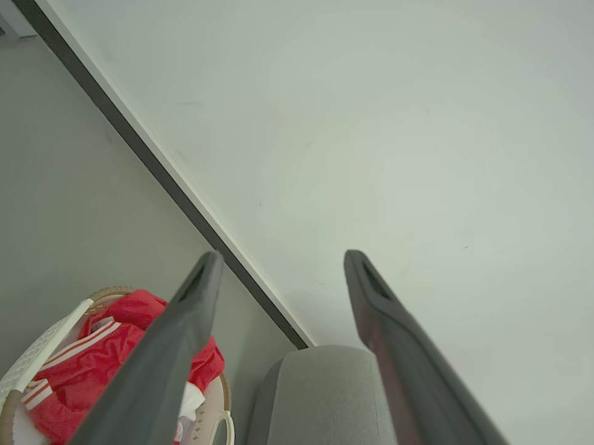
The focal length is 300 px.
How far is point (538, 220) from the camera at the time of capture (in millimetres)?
710

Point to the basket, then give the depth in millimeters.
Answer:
[4,396], 243 millimeters

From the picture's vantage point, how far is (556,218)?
70.1cm

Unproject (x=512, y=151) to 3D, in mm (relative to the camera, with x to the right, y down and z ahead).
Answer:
(439, -146, 638)

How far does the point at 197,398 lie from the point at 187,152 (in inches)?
20.62

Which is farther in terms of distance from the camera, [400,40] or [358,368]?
[358,368]

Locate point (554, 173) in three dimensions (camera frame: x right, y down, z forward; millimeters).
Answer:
(536, -103, 650)

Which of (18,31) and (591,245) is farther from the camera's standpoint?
(591,245)

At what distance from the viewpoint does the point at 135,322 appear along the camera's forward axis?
41.0cm

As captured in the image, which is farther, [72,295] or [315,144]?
[315,144]

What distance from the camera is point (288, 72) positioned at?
59.9 centimetres

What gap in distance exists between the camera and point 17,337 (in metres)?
0.38

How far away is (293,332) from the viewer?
100.3 centimetres

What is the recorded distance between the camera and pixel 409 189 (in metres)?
0.70

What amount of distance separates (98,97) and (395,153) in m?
0.67

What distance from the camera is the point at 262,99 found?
24.77 inches

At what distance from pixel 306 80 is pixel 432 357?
62.1cm

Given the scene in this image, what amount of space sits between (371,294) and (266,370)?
0.87 metres
